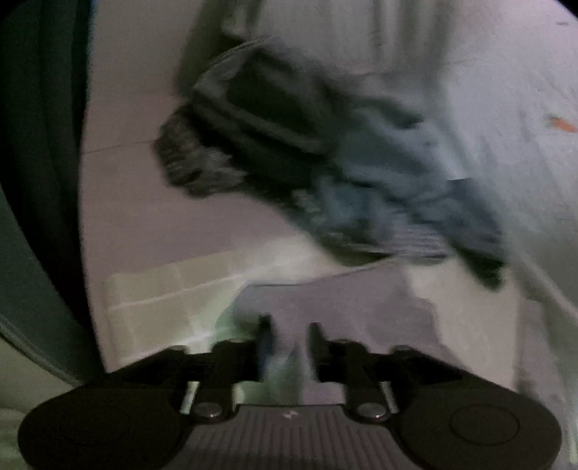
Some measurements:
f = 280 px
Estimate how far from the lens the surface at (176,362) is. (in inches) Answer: Approx. 3.1 inches.
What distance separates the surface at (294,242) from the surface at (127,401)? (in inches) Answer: Approx. 8.9 inches.
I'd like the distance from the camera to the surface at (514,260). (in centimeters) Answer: Approx. 43.9 centimeters.
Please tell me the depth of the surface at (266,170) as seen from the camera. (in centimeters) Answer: Approx. 27.6 centimeters.
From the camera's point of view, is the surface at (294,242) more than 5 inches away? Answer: Yes.
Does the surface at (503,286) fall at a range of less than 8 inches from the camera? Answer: No.
